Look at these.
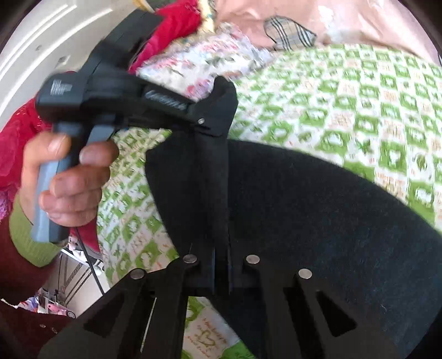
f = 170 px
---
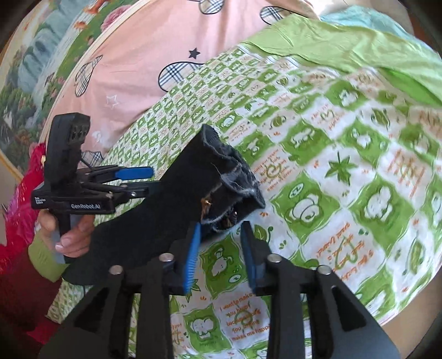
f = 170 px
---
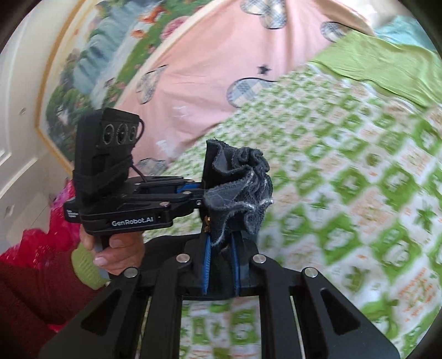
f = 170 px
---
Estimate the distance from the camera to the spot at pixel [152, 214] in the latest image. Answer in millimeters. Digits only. 111
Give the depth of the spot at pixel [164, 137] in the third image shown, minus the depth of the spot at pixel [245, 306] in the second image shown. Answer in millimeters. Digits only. 584
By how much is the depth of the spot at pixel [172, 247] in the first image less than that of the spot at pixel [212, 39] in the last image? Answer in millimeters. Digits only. 298
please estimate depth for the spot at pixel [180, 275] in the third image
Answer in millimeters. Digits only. 70
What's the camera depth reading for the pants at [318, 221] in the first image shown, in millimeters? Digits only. 110
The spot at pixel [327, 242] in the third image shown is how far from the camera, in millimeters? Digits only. 130
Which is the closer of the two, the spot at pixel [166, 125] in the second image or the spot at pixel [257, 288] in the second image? spot at pixel [257, 288] in the second image
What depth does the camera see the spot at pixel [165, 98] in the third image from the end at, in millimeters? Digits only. 101
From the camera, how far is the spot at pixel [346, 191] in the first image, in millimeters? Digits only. 106
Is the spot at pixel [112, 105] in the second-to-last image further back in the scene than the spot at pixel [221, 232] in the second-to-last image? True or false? True
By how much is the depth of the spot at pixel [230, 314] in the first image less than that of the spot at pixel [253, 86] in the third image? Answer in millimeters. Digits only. 442
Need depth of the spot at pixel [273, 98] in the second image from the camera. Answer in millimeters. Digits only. 222
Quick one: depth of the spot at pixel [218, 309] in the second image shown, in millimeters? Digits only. 105
